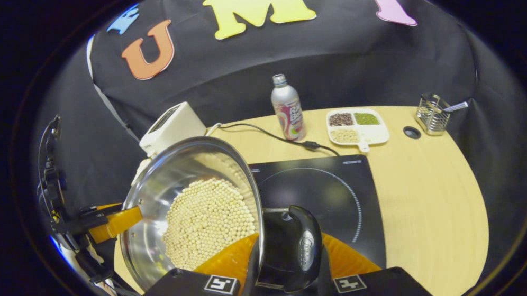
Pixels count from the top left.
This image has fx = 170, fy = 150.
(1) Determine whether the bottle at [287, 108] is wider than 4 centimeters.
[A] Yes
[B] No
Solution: A
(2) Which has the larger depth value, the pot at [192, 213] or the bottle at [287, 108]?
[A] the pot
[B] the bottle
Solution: B
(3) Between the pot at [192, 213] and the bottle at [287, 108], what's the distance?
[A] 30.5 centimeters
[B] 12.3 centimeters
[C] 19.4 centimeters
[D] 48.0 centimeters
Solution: A
